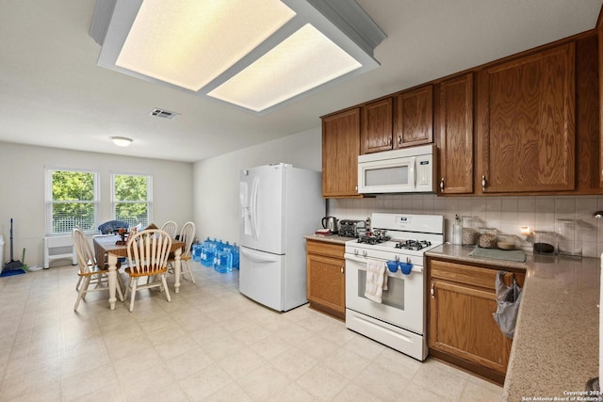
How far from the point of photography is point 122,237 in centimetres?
344

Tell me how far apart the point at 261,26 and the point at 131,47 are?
0.85 metres

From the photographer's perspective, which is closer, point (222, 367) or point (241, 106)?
point (222, 367)

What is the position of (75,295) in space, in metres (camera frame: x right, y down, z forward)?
(-3.04, 1.27, 3.48)

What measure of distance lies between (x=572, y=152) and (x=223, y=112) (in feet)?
10.1

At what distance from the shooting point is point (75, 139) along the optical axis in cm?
425

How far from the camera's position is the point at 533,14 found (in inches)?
56.7

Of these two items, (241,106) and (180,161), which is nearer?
(241,106)

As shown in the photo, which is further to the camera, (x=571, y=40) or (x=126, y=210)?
(x=126, y=210)

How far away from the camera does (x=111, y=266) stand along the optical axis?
3.04 m

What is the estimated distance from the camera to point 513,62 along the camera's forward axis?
1865mm

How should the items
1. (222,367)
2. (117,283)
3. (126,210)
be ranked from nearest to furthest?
(222,367) < (117,283) < (126,210)

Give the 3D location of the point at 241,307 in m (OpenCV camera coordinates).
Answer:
(-0.72, 1.29, 3.12)

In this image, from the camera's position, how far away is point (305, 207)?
320 cm

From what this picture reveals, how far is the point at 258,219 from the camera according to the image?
314 centimetres

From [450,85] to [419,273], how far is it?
61.9 inches

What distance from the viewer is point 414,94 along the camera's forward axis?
2354 millimetres

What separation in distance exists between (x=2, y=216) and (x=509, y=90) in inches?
291

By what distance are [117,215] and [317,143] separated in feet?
16.1

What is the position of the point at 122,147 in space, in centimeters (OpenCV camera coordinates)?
(-339, -101, 487)

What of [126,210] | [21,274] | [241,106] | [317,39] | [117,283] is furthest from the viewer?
[126,210]

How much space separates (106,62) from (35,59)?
0.71 meters

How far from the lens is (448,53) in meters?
1.82
